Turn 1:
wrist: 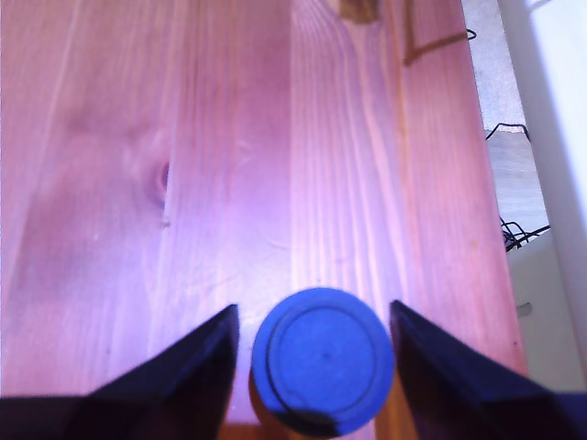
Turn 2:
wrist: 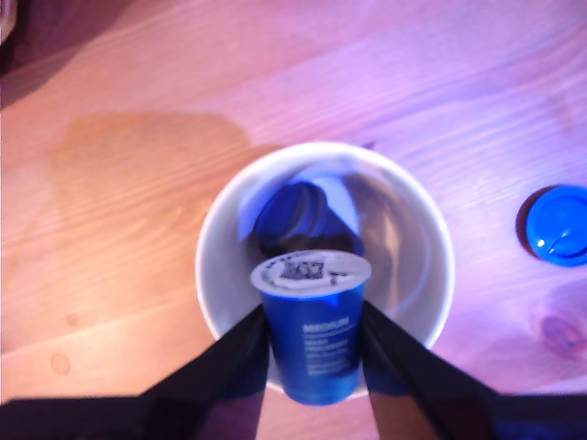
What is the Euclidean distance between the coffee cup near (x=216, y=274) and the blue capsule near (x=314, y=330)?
It's about 49 mm.
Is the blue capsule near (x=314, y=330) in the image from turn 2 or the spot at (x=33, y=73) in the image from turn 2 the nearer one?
I'd say the blue capsule near (x=314, y=330) in the image from turn 2.
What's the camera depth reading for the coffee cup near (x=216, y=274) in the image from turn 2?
Its depth is about 141 mm.
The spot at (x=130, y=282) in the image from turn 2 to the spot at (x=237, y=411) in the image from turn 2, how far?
Somewhere around 148 mm.
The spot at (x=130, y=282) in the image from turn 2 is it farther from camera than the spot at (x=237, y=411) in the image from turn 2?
Yep
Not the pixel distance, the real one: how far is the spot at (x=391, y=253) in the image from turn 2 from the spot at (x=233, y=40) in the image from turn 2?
128 mm or so.
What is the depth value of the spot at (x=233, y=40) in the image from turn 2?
Estimated at 204 mm.
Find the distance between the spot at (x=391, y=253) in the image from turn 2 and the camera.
Its depth is about 195 mm.
